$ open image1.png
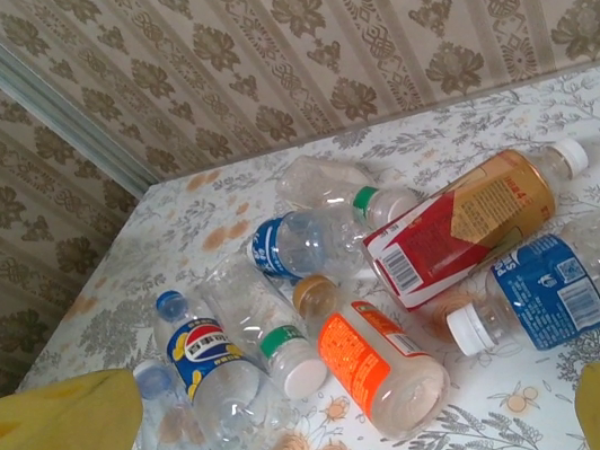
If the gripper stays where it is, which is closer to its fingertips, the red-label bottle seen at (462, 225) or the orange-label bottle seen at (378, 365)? orange-label bottle
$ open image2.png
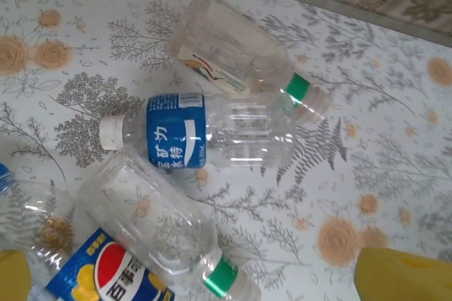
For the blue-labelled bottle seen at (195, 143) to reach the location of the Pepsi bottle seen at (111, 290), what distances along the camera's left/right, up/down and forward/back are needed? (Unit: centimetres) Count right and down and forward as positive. [-5.8, +9.9, -3.8]
